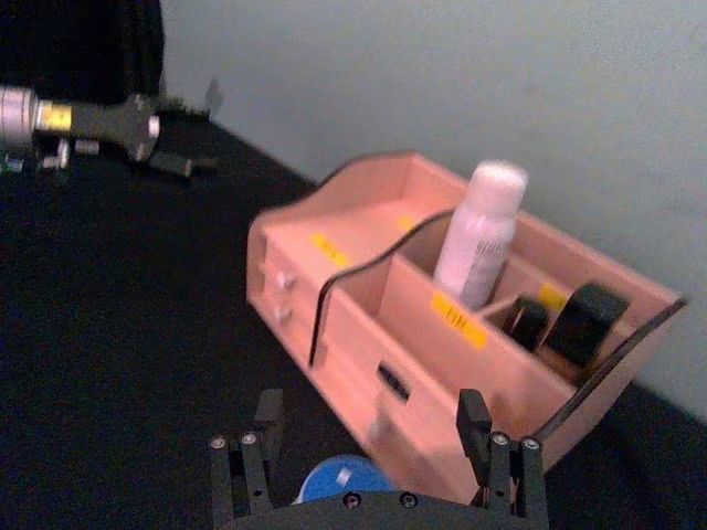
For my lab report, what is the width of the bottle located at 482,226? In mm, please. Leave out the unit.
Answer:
42
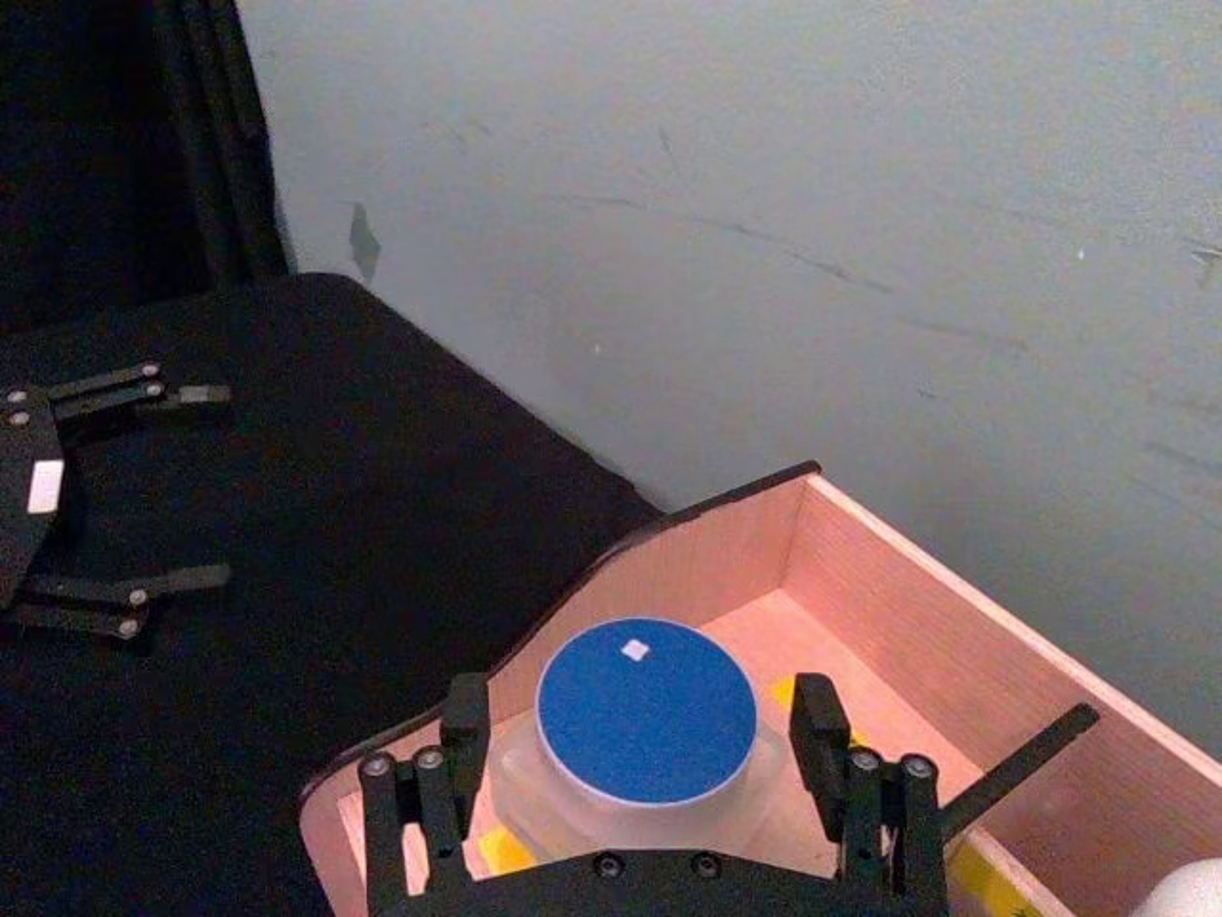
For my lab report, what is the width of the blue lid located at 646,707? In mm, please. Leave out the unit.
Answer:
50
